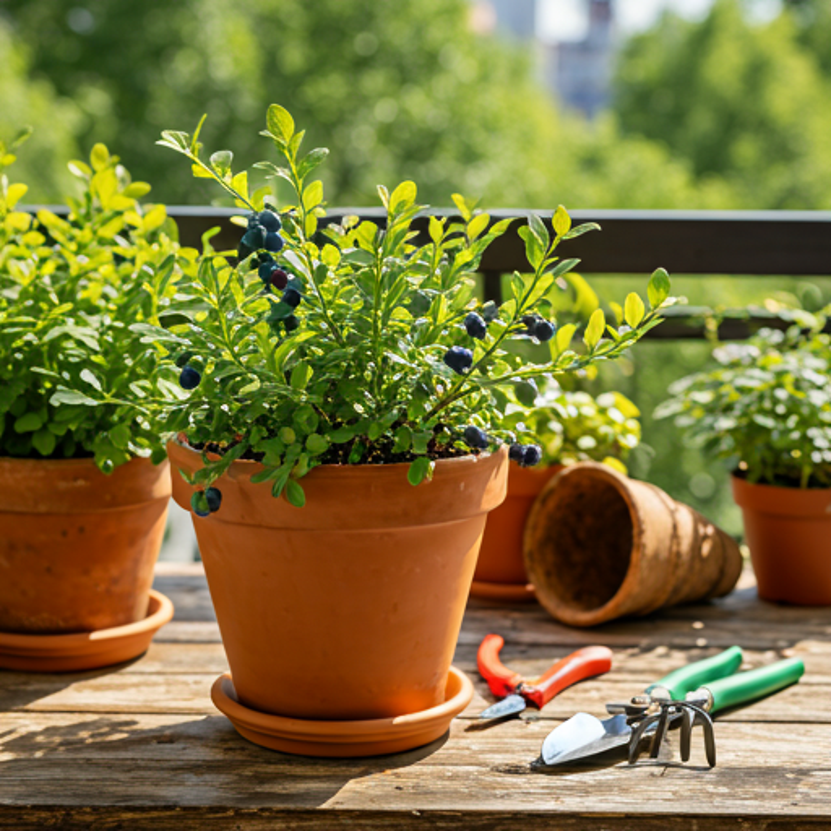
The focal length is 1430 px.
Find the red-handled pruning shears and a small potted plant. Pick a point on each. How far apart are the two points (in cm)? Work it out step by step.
Red-handled pruning shears: at (539, 687), depth ≈ 94.1 cm
Small potted plant: at (351, 442), depth ≈ 86.5 cm
Offset in the image plane ≈ 20.3 cm
Depth offset = 94.1 − 86.5 = 7.6 cm
Straight-line distance = √(offset in the image plane² + depth offset²) = √(20.3² + 7.6²) = 21.7 cm
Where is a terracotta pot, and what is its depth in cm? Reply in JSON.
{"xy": [344, 583], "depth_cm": 83.0}
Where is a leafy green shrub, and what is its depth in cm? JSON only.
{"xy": [362, 328], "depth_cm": 80.5}
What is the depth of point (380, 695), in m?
0.859
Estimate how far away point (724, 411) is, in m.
1.227
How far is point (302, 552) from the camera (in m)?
0.826
